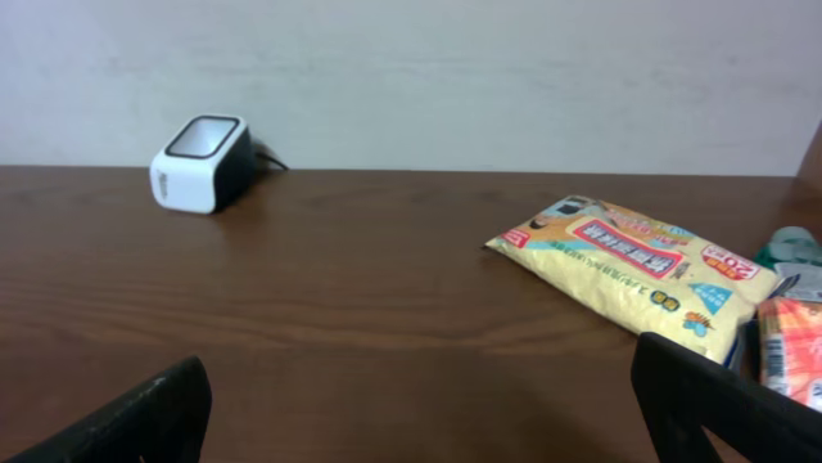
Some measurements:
Right now, the wipes packet at [669, 284] is 307 mm from the gripper tips.
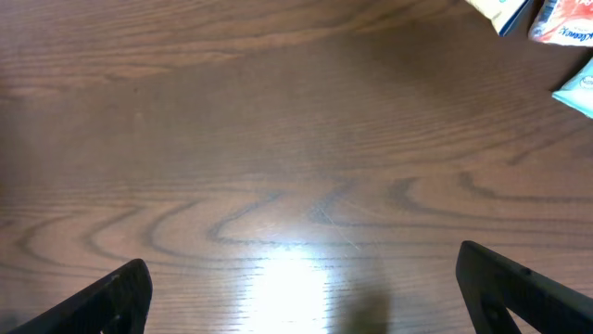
Right now, the wipes packet at [575, 93] is 368 mm from the gripper tips.
